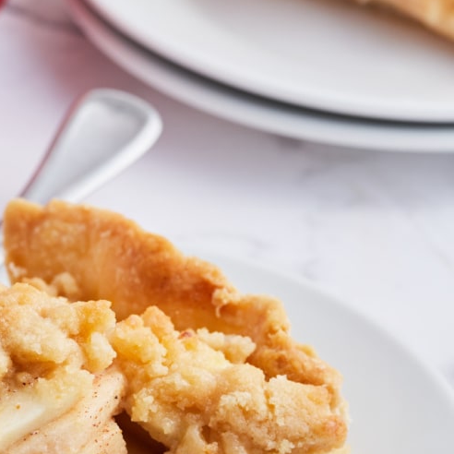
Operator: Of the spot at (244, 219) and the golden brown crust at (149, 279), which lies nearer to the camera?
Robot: The golden brown crust at (149, 279).
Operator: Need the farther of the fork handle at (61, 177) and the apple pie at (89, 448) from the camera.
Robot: The fork handle.
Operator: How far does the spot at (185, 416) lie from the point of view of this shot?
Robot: 44cm.
